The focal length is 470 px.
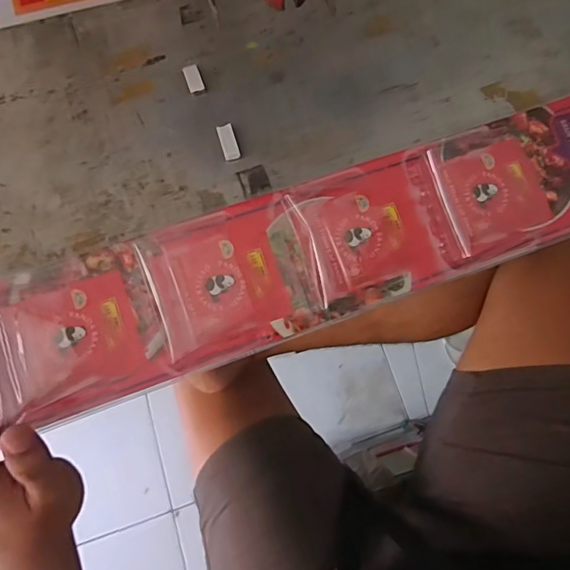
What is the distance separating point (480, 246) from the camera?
34.4cm

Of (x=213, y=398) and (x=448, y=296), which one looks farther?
(x=213, y=398)

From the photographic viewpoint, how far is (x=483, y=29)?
1.274 ft

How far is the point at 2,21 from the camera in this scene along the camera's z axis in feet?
1.341

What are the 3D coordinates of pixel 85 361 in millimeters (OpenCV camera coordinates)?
(-136, 51, 333)

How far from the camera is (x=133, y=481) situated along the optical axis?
1174 mm

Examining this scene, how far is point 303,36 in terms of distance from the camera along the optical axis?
0.394 metres

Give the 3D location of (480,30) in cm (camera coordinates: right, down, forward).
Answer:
(17.3, -22.5, 38.8)

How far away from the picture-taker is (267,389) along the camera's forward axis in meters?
0.673

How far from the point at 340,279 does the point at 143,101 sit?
0.219 metres

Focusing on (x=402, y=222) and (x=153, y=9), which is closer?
(x=402, y=222)

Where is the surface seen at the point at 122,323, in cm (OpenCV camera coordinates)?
(-11.4, 2.6, 33.9)

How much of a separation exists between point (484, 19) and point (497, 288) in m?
0.281

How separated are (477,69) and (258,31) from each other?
0.194 metres

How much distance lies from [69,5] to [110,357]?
12.37 inches

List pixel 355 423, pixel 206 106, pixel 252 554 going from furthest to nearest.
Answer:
1. pixel 355 423
2. pixel 252 554
3. pixel 206 106

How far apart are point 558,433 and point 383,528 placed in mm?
206

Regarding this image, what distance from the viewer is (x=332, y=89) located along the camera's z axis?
0.380m

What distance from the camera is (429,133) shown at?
0.369 m

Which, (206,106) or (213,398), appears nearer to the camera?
(206,106)

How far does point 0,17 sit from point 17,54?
0.139 ft

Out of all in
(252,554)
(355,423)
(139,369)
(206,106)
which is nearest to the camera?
(139,369)

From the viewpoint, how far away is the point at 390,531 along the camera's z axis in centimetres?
48.5
